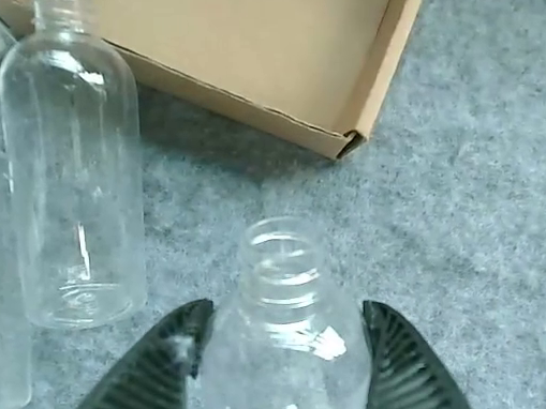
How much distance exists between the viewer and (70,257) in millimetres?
193

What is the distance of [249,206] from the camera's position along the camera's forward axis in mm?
208

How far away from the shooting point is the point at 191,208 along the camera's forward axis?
0.678ft

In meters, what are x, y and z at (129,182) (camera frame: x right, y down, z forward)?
(-0.057, -0.009, 0.196)

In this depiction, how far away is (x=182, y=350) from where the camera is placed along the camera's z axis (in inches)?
4.05

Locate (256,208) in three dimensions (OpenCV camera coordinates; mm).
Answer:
(-7, 2, 208)

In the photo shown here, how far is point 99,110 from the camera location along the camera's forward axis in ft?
0.554

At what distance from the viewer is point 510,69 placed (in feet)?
0.735

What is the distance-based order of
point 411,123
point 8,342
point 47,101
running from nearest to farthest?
point 47,101, point 8,342, point 411,123

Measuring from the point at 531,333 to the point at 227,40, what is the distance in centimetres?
18.7

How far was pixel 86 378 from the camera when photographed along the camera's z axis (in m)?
0.196

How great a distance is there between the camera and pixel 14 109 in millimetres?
167

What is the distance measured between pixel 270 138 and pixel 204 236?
0.168ft

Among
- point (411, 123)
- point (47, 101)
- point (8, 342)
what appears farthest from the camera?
point (411, 123)

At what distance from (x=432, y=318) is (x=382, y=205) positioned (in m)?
0.054

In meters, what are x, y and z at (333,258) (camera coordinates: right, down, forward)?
(0.026, 0.023, 0.207)

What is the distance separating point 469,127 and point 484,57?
0.035 m

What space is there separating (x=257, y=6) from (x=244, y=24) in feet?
0.034

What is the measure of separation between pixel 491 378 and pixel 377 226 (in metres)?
0.083

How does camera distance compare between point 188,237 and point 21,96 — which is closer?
point 21,96

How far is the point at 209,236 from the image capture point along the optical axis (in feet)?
0.674

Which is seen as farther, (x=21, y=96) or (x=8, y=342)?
(x=8, y=342)
